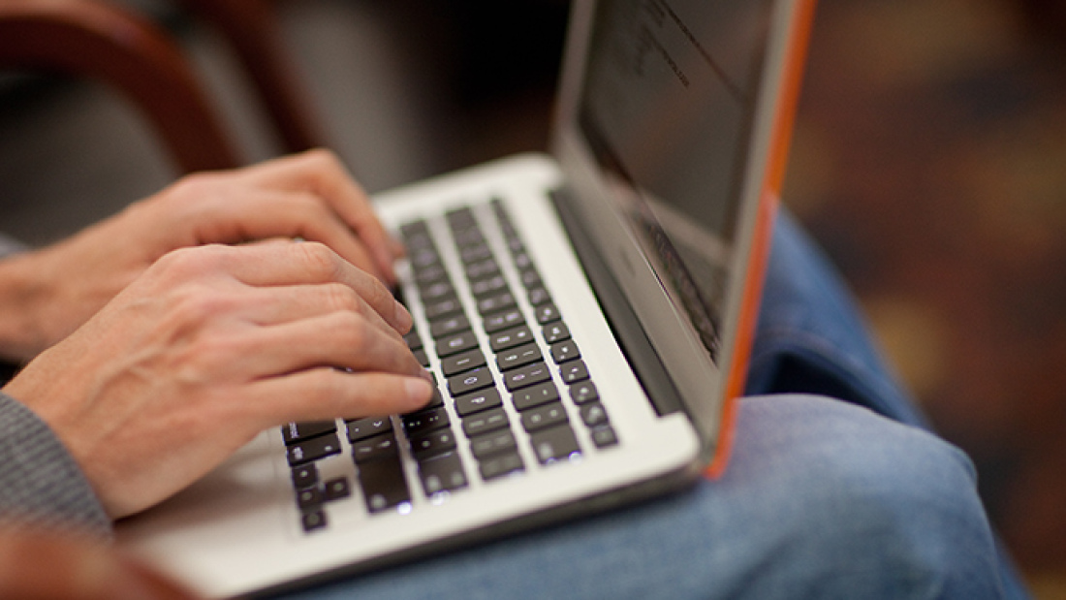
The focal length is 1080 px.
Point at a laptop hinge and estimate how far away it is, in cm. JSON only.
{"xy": [619, 312], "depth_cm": 43.9}
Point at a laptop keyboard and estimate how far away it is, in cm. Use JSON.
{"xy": [473, 383], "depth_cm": 41.1}
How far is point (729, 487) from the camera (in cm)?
37.2
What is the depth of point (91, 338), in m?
0.391
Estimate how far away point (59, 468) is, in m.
0.363
